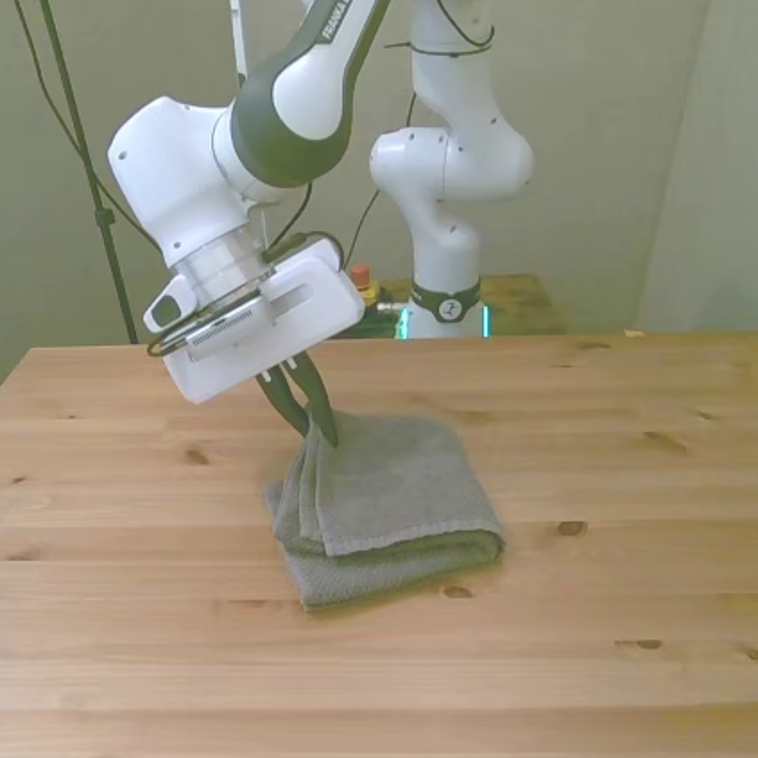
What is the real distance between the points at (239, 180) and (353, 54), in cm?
14.4
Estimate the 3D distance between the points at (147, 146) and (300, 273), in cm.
16.6
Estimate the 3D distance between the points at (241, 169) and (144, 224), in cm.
10.0
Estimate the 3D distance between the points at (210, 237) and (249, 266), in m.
0.04
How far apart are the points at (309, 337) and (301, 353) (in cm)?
2.2
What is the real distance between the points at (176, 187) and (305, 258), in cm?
12.5
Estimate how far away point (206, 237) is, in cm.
61.4
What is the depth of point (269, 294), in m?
0.65
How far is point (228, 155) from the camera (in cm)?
61.3
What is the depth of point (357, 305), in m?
0.64
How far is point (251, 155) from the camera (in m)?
0.57
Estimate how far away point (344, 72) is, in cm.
59.5
